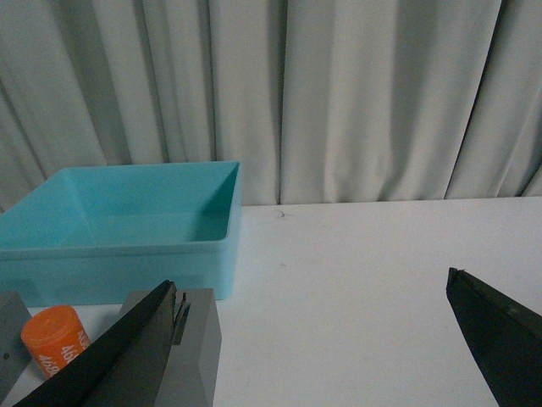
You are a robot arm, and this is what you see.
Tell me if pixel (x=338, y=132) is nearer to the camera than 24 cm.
nope

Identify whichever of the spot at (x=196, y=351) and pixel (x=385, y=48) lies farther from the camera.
pixel (x=385, y=48)

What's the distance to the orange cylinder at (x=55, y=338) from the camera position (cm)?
30.6 cm

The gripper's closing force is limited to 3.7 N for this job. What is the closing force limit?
The closing force limit is 3.7 N.

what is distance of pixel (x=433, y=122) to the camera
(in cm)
55.1 cm

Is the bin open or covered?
The bin is open at the top.

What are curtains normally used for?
They are normally used to block light or give privacy.

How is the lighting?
Soft and fairly even.

